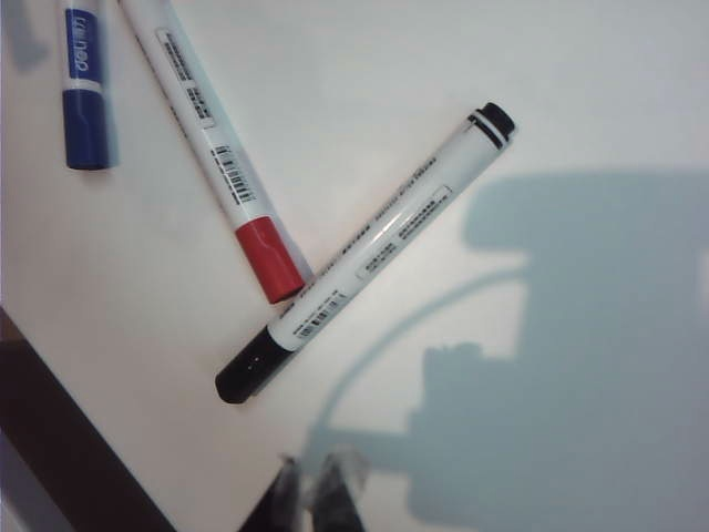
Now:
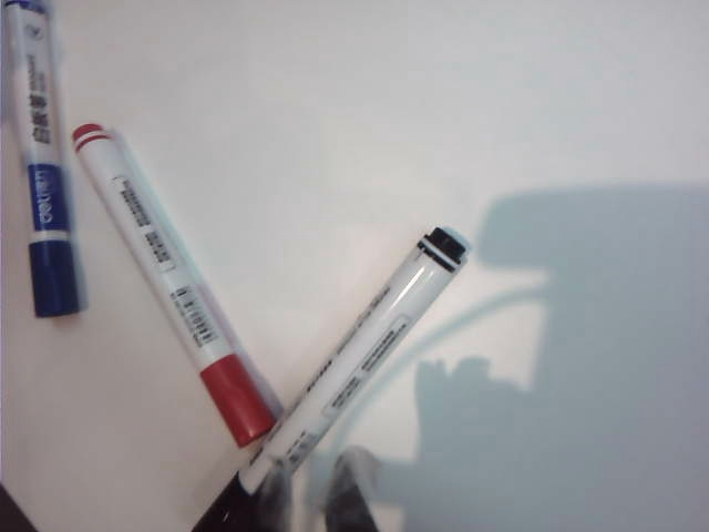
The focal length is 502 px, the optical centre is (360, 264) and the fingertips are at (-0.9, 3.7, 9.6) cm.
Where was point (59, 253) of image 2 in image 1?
[93, 104]
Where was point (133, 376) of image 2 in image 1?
[163, 234]
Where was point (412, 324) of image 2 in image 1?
[453, 197]
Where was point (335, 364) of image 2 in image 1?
[372, 229]
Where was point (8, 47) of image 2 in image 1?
out of view
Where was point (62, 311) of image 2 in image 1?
[94, 164]
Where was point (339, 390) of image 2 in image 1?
[374, 254]
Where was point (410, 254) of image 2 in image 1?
[458, 128]
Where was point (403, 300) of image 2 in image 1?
[447, 172]
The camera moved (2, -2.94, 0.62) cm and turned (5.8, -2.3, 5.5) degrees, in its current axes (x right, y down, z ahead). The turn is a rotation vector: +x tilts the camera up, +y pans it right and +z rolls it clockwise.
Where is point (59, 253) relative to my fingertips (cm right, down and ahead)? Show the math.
Same point in image 1: (93, 104)
Lens distortion: small
Without the rotation = (93, 104) rotated by (-5.8, 2.3, -5.5) degrees = (113, 185)
Shift in y = 185 − 253 = -68 px
Pixels from centre = 185 − 264 = -79 px
Depth = (focal length × move down − pixels from centre × move ahead) ÷ shift = (502 × (-2.94) − (-79) × 0.62) ÷ (-68) = (-1475.88 − (-48.98)) ÷ (-68) = -1426.9 ÷ (-68) = 21.0 cm
Right of the camera = (x − centre x) × depth ÷ focal length = (59 − 360) × 21.0 ÷ 502 = -12.6 cm
Down from the camera = (y − centre y) × depth ÷ focal length = (253 − 264) × 21.0 ÷ 502 = -0.5 cm
Offset = (right, down, depth) − fingertips = (-12.6, -0.5, 21.0) − (-0.9, 3.7, 9.6) = (-11.7, -4.2, 11.4) cm
Between the fingers? no
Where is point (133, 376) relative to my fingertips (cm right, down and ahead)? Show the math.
Same point in image 1: (163, 234)
Lens distortion: small
Without the rotation = (163, 234) rotated by (-5.8, 2.3, -5.5) degrees = (186, 303)
Shift in y = 303 − 376 = -73 px
Pixels from centre = 303 − 264 = 39 px
Depth = (focal length × move down − pixels from centre × move ahead) ÷ shift = (502 × (-2.94) − 39 × 0.62) ÷ (-73) = (-1475.88 − 24.18) ÷ (-73) = -1500.06 ÷ (-73) = 20.5 cm
Right of the camera = (x − centre x) × depth ÷ focal length = (133 − 360) × 20.5 ÷ 502 = -9.3 cm
Down from the camera = (y − centre y) × depth ÷ focal length = (376 − 264) × 20.5 ÷ 502 = 4.6 cm
Offset = (right, down, depth) − fingertips = (-9.3, 4.6, 20.5) − (-0.9, 3.7, 9.6) = (-8.4, 0.9, 10.9) cm
Between the fingers? no
